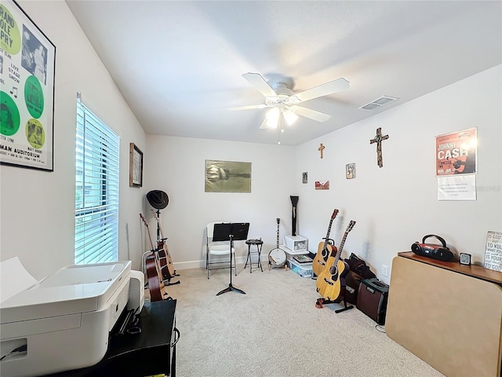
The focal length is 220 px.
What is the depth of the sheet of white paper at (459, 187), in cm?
196.6
